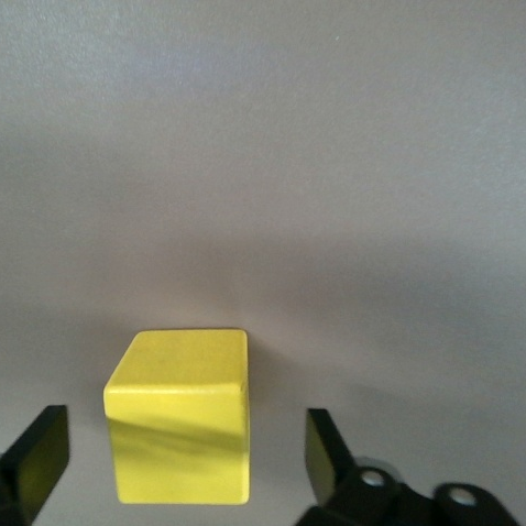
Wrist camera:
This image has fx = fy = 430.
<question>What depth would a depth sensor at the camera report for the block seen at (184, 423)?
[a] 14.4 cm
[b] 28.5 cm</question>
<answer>a</answer>
